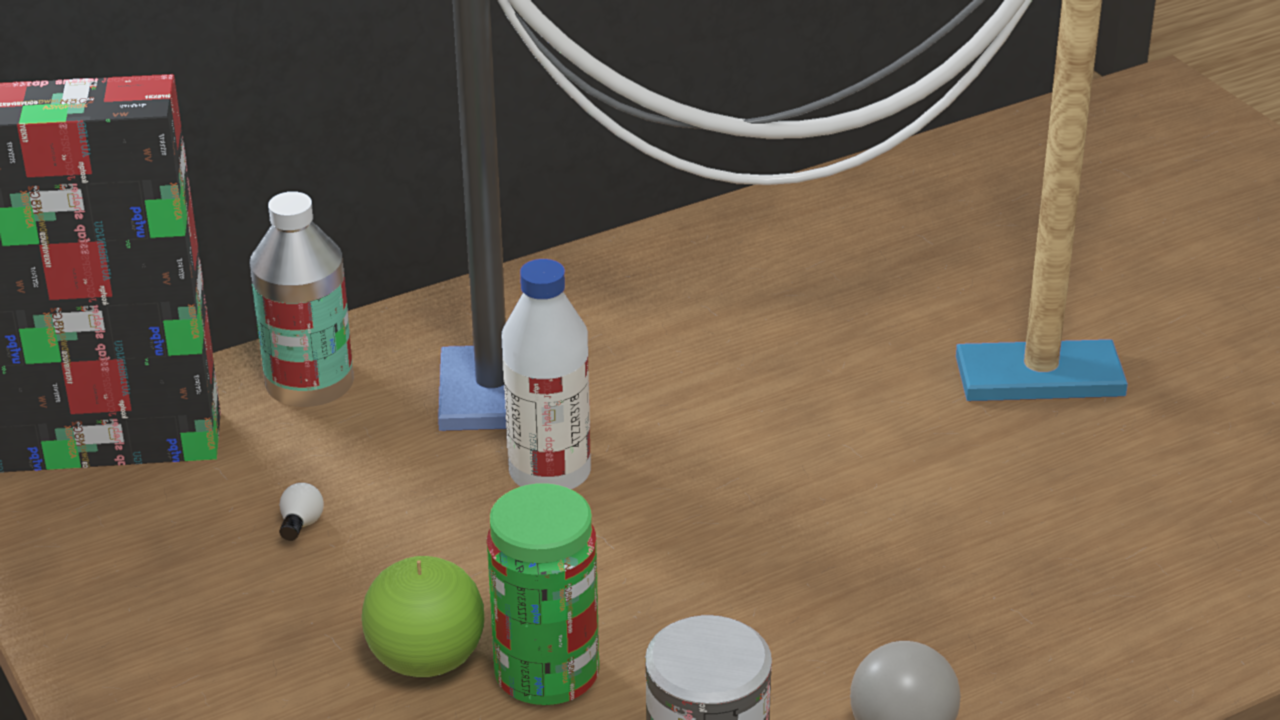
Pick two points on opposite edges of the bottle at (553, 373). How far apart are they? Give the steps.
Physical size ≈ 5.8 cm
Edges: (504, 375), (588, 372)
Size in pixels = √((588 - 504)² + (375 - 372)²) = 84 px
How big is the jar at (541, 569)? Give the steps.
Physical size ≈ 14.4 cm
Edges: (540, 483), (545, 704)
Size in pixels = √((545 - 540)² + (704 - 483)²) = 221 px
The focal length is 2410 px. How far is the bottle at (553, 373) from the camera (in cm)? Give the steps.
Distance from the camera = focal length × physical size / size in pixels = 2410 × 5.8 / 84 = 166.4 cm
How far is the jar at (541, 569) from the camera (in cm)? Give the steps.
Distance from the camera = focal length × physical size / size in pixels = 2410 × 14.4 / 221 = 157.0 cm
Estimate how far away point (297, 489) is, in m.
1.665
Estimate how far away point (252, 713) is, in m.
1.531
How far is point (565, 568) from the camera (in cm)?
146.6
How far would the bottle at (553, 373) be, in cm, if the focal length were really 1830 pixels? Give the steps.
Distance from the camera = focal length × physical size / size in pixels = 1830 × 5.8 / 84 = 126.4 cm
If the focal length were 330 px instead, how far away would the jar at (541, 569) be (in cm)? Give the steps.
Distance from the camera = focal length × physical size / size in pixels = 330 × 14.4 / 221 = 21.5 cm
